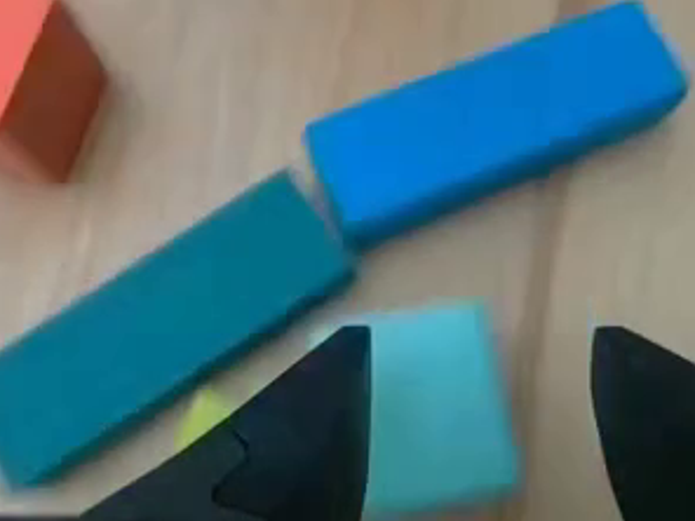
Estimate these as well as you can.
If this photo is mirrored horizontally, which side of the blue bar at [496, 118] will the dark teal bar at [149, 325] be on, left or right? right
If this image were rotated a full 360 degrees, on which side of the dark teal bar at [149, 325] would the blue bar at [496, 118] be, left or right? right
